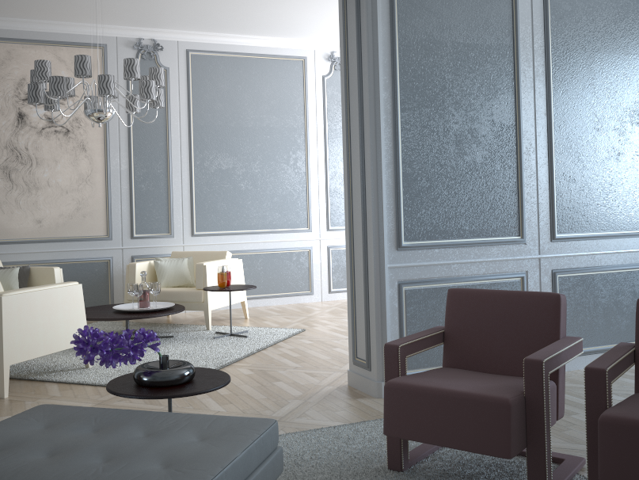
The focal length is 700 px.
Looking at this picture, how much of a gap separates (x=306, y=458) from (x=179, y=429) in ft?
3.00

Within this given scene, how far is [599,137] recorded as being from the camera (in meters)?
4.16

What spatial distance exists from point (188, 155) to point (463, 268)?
3.80m

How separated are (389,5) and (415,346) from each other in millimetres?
1838

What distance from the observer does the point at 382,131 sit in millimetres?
3544

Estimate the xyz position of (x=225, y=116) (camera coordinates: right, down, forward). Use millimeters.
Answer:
(-945, -1235, 6965)

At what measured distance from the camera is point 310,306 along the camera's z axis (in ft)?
23.2

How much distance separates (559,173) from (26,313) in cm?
312

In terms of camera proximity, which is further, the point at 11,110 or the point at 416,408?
the point at 11,110

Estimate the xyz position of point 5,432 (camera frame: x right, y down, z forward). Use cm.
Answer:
(-86, 53, 192)

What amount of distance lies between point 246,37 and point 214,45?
1.10ft

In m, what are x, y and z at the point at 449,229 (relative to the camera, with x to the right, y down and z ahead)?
(0.68, -0.06, 3.74)

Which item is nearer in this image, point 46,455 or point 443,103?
point 46,455

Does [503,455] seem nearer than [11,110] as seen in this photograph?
Yes

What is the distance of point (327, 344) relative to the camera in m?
5.04

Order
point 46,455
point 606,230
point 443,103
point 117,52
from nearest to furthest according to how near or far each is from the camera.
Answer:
point 46,455
point 443,103
point 606,230
point 117,52

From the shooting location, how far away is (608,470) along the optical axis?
1.99 m

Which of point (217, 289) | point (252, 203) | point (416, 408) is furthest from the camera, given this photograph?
point (252, 203)

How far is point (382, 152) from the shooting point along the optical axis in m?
3.55

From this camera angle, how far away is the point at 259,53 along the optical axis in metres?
7.10

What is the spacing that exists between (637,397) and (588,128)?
2268mm

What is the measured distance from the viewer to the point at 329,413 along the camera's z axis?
132 inches

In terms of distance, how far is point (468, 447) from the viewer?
226 cm
